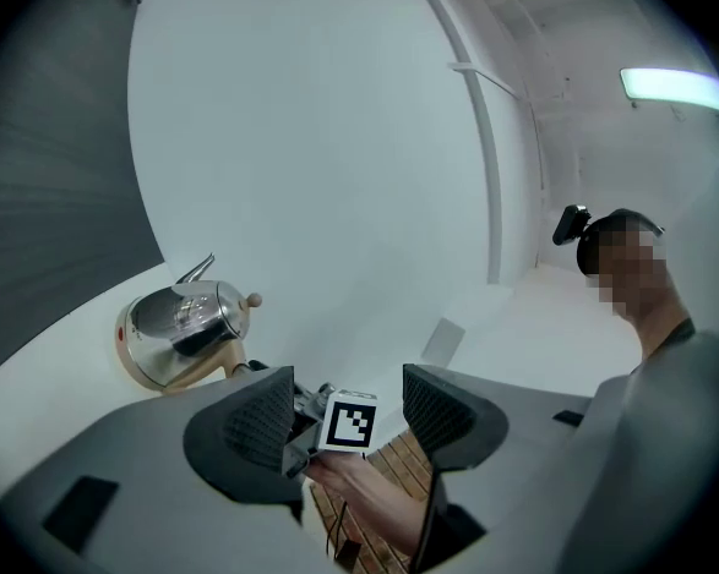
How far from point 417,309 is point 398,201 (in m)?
0.450

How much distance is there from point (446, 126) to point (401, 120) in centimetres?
26.7

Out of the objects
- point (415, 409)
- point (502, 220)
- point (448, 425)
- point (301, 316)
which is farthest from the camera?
point (502, 220)

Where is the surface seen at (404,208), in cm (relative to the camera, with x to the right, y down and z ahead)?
(16.2, -27.5, 61.0)

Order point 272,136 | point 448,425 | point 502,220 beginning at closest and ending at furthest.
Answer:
1. point 448,425
2. point 272,136
3. point 502,220

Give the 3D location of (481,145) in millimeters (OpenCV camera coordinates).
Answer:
(662, -741, 726)

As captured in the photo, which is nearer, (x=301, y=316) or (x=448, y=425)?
(x=448, y=425)

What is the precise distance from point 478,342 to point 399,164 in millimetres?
916

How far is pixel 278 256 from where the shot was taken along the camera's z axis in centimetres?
46.0

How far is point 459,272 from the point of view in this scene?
870 mm

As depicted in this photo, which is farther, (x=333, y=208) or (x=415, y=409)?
(x=333, y=208)

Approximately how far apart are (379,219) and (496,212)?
0.776 m

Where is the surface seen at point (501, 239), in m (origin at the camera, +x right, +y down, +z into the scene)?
(0.813, -0.262, 0.895)

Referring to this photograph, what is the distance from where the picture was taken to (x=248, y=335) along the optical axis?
0.479 metres

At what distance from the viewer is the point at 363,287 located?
0.620 m

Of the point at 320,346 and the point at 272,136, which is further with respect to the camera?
the point at 320,346

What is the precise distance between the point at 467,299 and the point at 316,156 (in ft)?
3.241

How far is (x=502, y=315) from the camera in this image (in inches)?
38.01

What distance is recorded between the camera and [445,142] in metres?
0.613

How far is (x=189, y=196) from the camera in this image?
1.002 ft

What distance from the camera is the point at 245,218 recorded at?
391 mm

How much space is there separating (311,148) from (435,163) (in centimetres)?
49.2

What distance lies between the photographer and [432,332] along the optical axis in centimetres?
89.2
